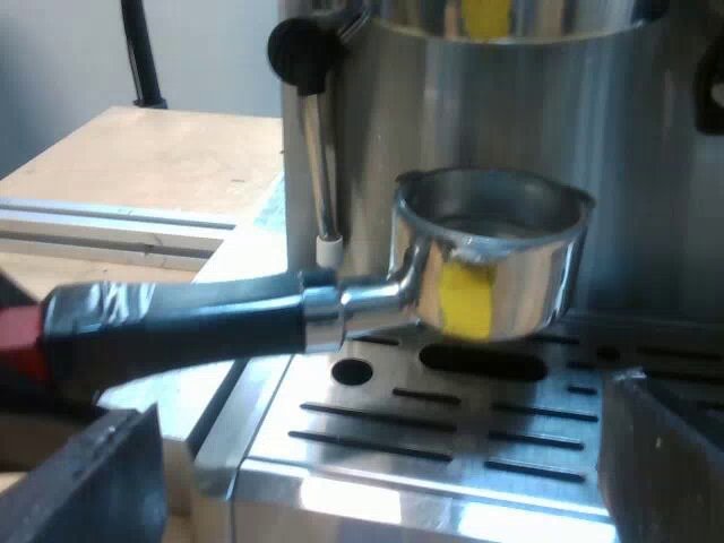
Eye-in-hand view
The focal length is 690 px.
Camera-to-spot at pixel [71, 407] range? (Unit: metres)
Roughly 0.194 m.
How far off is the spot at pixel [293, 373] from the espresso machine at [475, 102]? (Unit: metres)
Roughly 0.142 m.
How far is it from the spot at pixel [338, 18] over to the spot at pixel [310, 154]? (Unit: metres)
Roughly 0.059 m.
